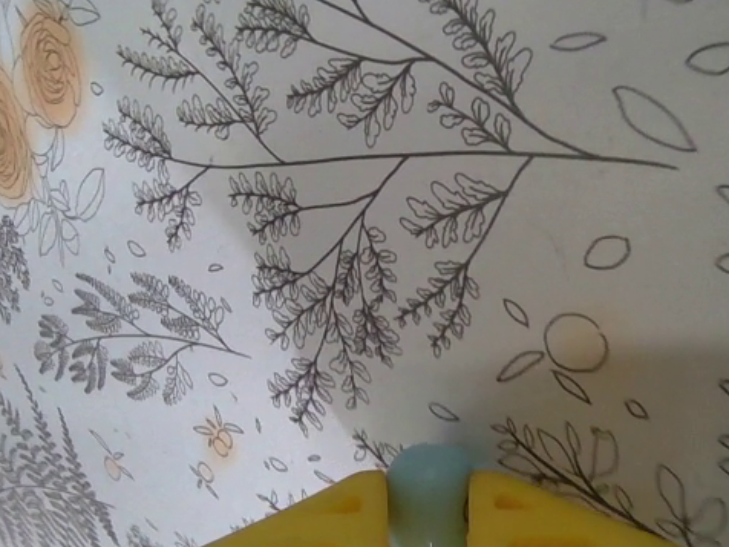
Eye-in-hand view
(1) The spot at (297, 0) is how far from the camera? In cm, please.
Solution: About 9.6 centimetres from the camera.
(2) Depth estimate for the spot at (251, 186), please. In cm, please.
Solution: Roughly 11.5 centimetres.
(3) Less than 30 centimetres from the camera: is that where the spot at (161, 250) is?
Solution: yes
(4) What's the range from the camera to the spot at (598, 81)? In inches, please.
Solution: I'd estimate 2.8 inches.
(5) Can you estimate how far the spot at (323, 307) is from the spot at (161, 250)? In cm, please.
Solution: Best guess: 5.0 centimetres.
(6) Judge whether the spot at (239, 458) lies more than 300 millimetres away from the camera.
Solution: no
